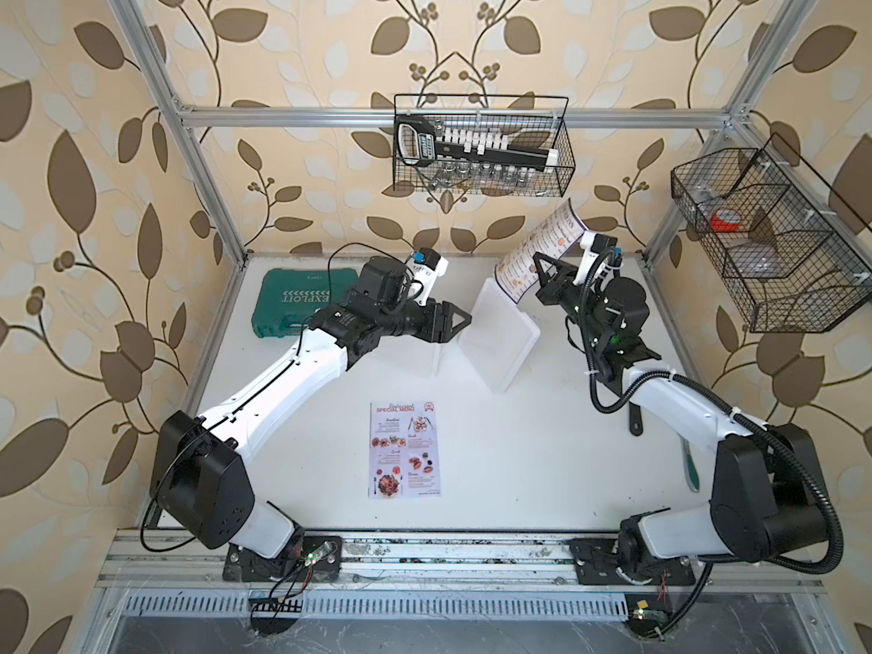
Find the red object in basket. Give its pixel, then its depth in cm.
(722, 220), 82.0 cm
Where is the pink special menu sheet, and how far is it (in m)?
(403, 450), 0.881 m
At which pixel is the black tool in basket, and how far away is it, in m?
(418, 143), 0.869 m
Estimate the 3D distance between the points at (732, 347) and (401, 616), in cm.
86.5
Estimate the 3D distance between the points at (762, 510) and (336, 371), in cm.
47.8
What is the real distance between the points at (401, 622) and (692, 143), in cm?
113.5
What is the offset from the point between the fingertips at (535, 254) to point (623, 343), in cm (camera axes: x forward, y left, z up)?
-12.9, -10.0, -15.2
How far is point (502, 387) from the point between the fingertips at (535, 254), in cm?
30.8
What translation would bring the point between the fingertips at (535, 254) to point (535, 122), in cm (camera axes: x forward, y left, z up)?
12.2, -3.2, 29.3
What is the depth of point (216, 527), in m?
0.429
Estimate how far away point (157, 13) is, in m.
0.803
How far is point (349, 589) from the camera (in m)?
0.727
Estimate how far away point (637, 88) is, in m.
0.892
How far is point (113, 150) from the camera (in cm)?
77.7
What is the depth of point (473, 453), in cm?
87.9
